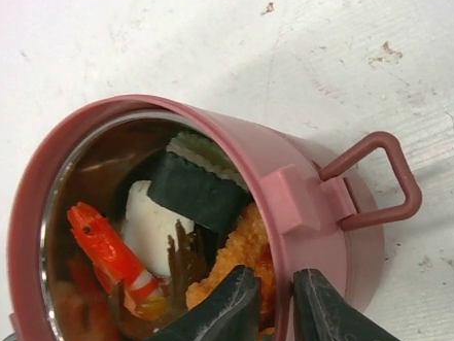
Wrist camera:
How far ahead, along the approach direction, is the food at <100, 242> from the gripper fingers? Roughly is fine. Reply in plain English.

Around 4 centimetres forward.

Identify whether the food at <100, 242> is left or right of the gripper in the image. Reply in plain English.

Left!

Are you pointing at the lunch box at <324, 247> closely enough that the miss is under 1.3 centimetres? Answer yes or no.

no

